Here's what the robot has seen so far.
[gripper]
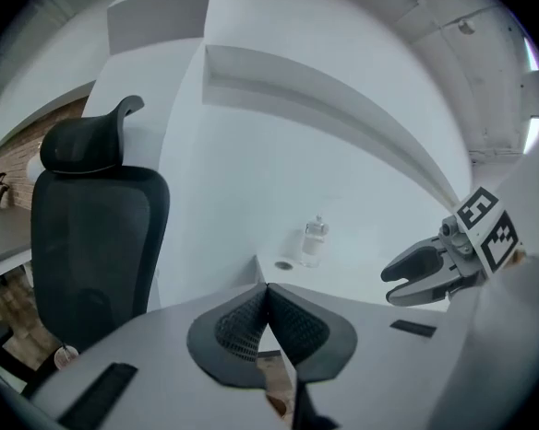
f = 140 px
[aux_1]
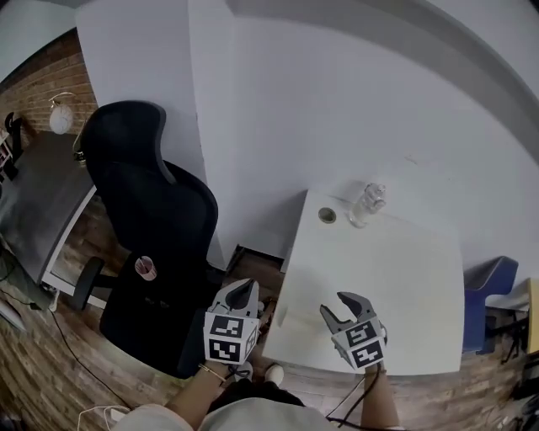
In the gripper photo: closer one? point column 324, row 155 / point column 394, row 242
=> point column 324, row 155
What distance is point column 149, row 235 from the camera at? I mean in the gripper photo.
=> 0.164 metres
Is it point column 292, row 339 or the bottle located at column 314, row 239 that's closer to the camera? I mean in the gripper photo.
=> point column 292, row 339
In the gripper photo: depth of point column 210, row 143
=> 0.428 metres
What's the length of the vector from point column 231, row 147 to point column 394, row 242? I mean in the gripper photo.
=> 1.094 metres
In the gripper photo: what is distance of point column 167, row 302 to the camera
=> 0.332 metres
